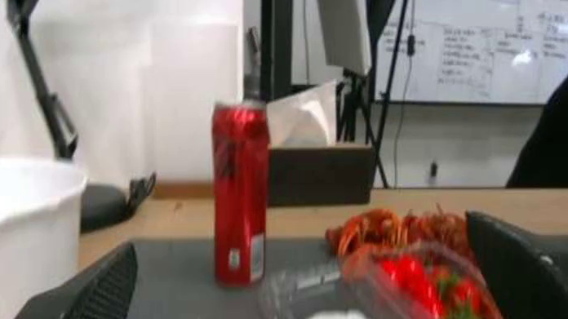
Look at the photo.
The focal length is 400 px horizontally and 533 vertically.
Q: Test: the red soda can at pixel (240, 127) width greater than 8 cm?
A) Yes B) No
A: B) No
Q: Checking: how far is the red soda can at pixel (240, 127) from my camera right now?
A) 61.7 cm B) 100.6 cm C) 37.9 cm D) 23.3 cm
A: C) 37.9 cm
